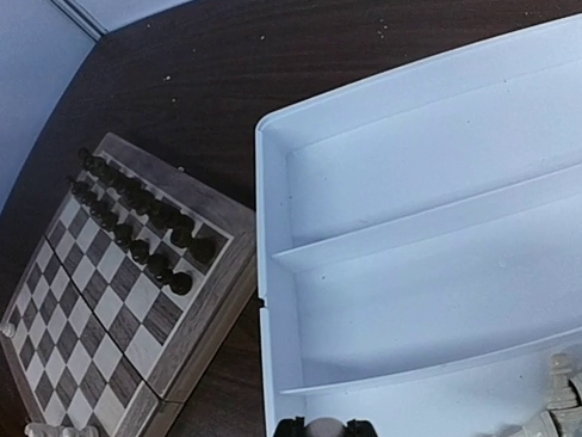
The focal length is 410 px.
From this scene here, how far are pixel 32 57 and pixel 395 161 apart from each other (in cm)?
75.5

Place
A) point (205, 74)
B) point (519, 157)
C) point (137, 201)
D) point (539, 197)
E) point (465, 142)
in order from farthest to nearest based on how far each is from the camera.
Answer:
point (205, 74), point (137, 201), point (465, 142), point (519, 157), point (539, 197)

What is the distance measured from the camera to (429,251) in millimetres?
226

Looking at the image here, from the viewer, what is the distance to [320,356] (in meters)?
0.232

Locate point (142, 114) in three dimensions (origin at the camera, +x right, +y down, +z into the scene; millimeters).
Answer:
(-182, -127, 463)

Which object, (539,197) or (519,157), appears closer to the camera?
(539,197)

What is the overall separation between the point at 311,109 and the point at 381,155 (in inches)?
2.27

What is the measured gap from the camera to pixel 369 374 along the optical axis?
0.700ft

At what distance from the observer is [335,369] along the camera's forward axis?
224 mm

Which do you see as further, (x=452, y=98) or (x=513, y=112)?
(x=452, y=98)

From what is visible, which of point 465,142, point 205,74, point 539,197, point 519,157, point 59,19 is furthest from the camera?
point 59,19

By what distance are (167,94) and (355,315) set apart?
35.4 cm

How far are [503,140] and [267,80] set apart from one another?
22.7 cm

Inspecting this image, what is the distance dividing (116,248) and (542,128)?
34.4cm

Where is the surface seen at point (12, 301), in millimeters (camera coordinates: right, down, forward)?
(-339, 98, 405)

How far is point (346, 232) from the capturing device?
0.259 metres

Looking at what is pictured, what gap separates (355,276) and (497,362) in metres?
0.099

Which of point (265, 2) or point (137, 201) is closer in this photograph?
point (137, 201)

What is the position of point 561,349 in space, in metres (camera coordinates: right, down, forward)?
(0.137, 0.067, 0.167)

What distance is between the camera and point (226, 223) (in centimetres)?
28.3

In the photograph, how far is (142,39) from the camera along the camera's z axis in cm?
58.5

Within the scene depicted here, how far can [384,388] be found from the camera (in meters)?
0.206

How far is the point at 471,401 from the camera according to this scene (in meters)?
0.179
